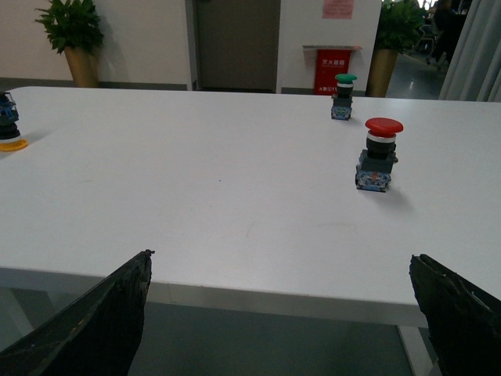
**From where this photo was taken, how far away is the red button near <377, 155>?
A) 32.6 centimetres
B) 20.0 centimetres**
A

**Does the end effector need a leftward or rightward shift to align with the red button near <377, 155>?
A) left
B) right**
B

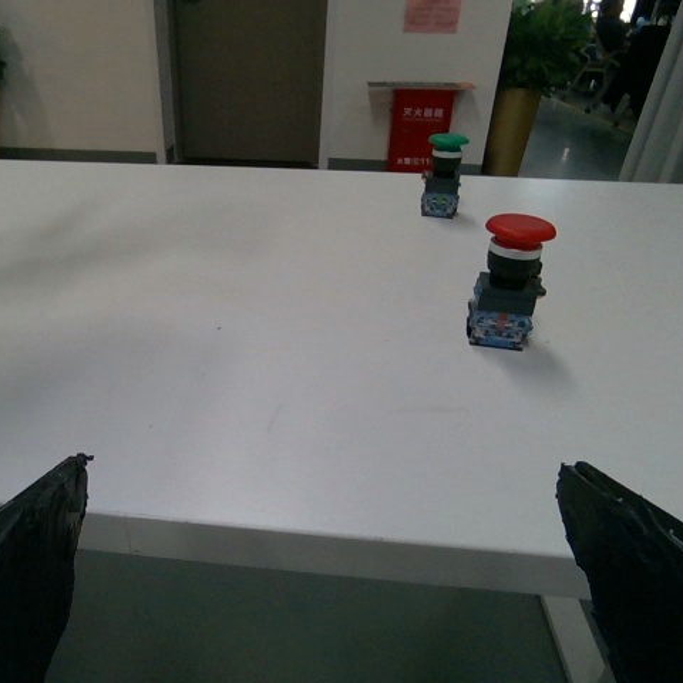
**From where this photo was taken, how far away is the red mushroom button near <510, 285>?
A) 32.4 centimetres
B) 49.0 centimetres**
A

**Does the end effector need a leftward or rightward shift to align with the red mushroom button near <510, 285>?
A) left
B) right**
B

